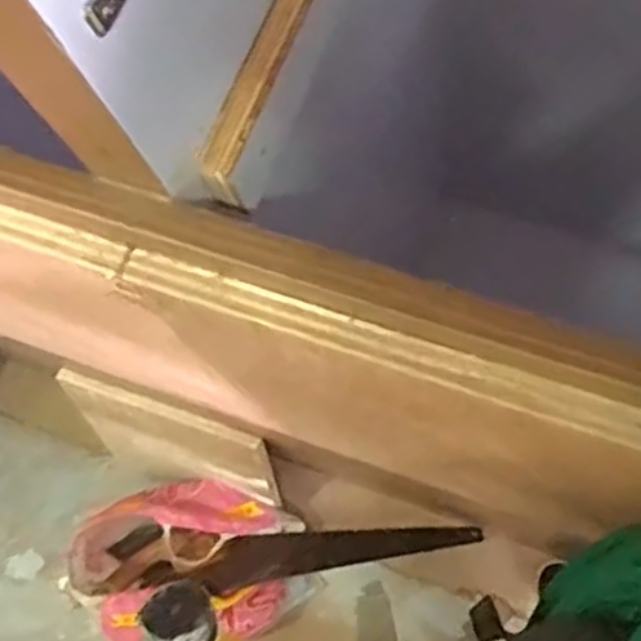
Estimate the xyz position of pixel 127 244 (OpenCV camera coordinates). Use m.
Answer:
(-0.096, -0.039, 0.422)

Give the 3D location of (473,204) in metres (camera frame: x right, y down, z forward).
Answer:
(0.231, -0.175, 1.211)

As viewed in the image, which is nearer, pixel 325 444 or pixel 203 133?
pixel 203 133

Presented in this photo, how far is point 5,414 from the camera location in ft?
5.075

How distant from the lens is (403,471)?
52.96 inches

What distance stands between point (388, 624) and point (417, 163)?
2.340ft

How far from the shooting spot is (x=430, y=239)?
4.121ft

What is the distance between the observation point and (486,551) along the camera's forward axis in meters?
1.333

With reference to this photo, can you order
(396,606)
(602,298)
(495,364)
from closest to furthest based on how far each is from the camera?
(495,364)
(602,298)
(396,606)

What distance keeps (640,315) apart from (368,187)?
0.449 meters

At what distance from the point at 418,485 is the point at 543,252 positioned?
42.3 cm

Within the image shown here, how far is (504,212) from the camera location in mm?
1206

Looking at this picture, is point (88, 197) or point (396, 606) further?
point (396, 606)

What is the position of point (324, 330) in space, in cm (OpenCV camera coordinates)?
(0.3, 0.4, 39.8)

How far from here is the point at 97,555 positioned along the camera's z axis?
137.2cm

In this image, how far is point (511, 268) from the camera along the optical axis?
1.248 m

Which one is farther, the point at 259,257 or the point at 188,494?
the point at 188,494

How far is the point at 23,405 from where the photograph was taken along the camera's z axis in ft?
5.168

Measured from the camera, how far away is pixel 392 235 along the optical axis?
126.4cm

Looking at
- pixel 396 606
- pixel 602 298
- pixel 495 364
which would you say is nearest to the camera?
pixel 495 364

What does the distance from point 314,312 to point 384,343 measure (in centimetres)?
3.7

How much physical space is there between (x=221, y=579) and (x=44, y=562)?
1.124 ft

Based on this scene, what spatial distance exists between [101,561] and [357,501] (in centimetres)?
40.2
